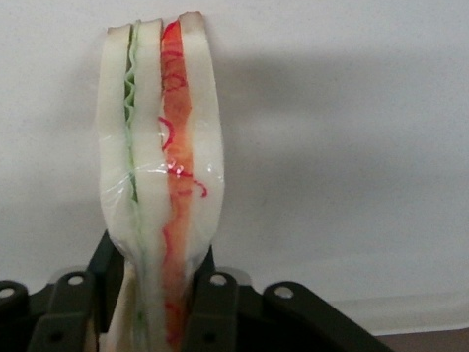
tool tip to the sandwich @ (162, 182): 4.8 centimetres
